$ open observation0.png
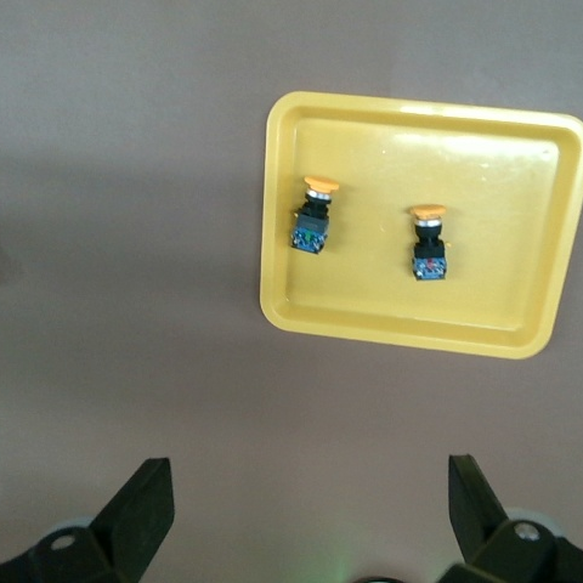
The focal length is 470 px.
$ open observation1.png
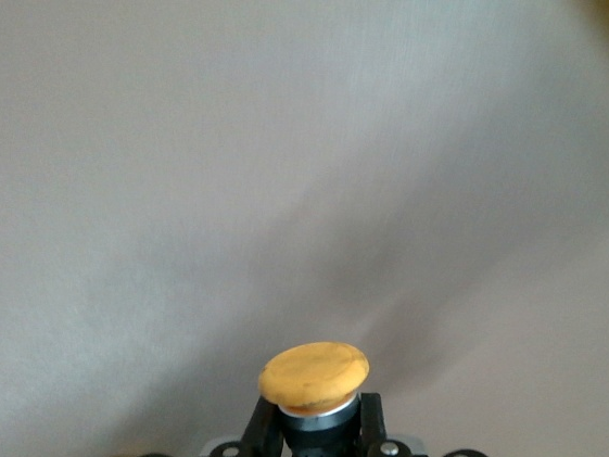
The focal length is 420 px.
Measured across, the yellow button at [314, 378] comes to 3.8 centimeters.
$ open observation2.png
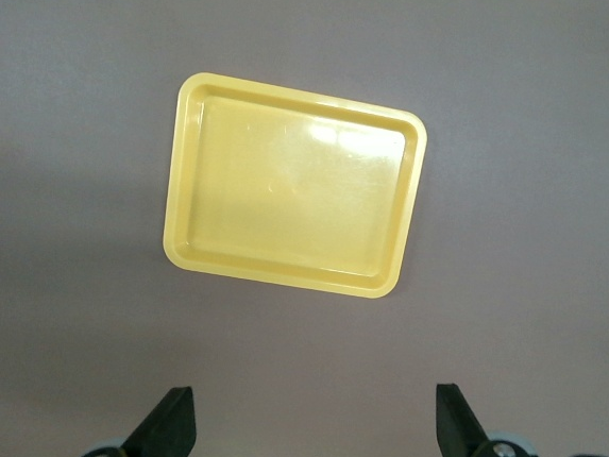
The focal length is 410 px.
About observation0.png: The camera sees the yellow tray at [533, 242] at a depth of 52.4 centimeters.
